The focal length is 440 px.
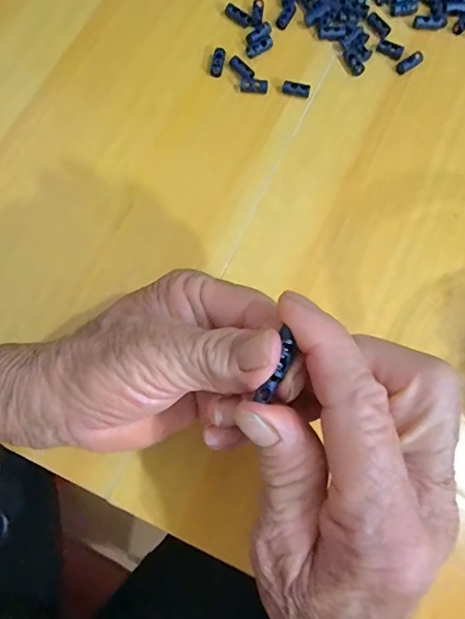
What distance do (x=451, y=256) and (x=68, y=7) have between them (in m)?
0.309

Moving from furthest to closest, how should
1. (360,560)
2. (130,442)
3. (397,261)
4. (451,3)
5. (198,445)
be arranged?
(451,3) → (397,261) → (198,445) → (130,442) → (360,560)

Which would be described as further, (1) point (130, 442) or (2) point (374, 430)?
(1) point (130, 442)

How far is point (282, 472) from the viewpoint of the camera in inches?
5.71

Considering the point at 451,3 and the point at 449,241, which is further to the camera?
the point at 451,3

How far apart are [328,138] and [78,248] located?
17.4 centimetres

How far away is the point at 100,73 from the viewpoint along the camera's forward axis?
0.298m

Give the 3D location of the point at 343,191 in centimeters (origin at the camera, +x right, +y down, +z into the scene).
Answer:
(7.0, -7.5, 28.2)

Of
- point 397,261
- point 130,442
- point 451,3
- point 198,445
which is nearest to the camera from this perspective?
point 130,442

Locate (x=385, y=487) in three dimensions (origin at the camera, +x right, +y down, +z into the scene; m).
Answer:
(0.045, 0.052, 0.128)

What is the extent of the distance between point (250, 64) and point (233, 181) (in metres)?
0.090

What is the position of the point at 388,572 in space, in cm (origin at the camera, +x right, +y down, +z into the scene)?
(4.4, 7.4, 12.3)

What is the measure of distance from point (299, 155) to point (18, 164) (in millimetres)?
178

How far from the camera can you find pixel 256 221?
0.274 meters

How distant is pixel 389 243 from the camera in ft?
0.894

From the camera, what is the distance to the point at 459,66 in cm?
31.0

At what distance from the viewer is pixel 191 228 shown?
0.886ft

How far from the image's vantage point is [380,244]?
0.893ft

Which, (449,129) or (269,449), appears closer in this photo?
(269,449)

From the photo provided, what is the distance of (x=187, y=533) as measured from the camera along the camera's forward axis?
233mm

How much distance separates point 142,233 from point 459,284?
0.635 feet

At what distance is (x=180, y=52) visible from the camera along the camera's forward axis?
0.305m

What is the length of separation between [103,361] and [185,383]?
0.033m
